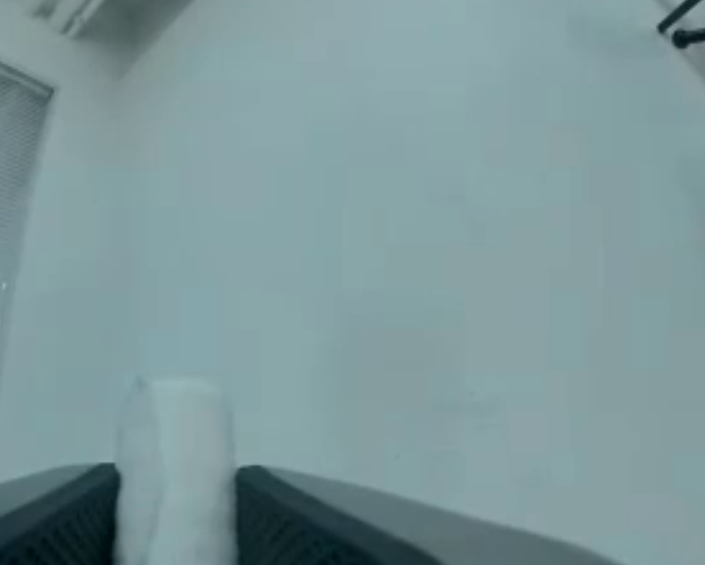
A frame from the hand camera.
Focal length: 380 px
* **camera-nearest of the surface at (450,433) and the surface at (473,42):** The surface at (450,433)
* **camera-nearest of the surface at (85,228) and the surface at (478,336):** The surface at (478,336)
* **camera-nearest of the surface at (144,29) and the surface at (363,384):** The surface at (363,384)
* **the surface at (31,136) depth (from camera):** 102.2 cm
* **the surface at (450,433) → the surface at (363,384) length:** 15.6 cm
